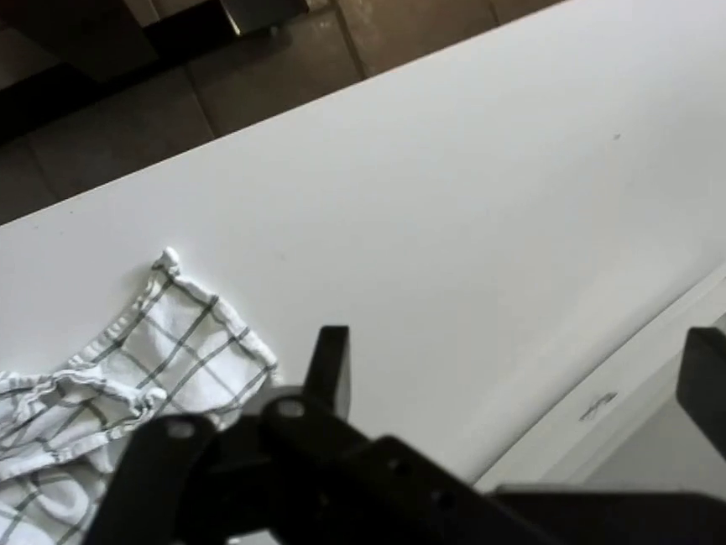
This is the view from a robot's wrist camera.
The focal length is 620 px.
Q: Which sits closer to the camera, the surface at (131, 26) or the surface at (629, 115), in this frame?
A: surface at (629, 115)
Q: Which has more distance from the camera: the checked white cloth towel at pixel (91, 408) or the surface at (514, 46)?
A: surface at (514, 46)
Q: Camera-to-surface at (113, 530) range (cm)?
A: 8.6
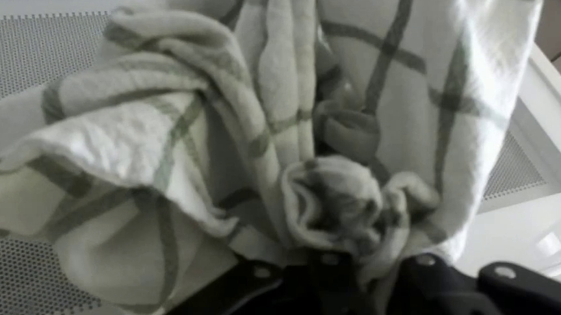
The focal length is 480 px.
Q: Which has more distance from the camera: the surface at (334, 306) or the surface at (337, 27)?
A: surface at (337, 27)
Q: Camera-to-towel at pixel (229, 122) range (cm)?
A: 13.6
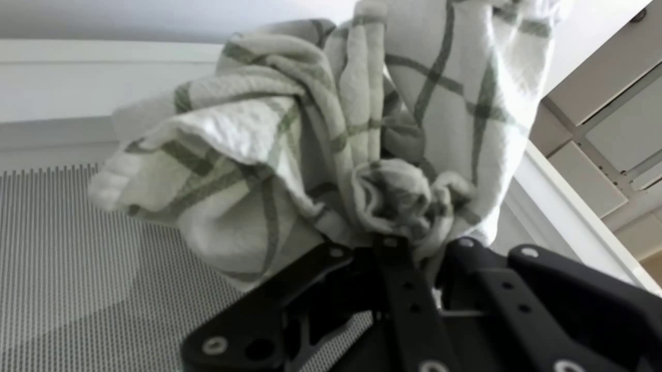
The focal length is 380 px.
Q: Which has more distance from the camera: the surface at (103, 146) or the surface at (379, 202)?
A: surface at (103, 146)
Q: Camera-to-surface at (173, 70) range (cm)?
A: 22.6
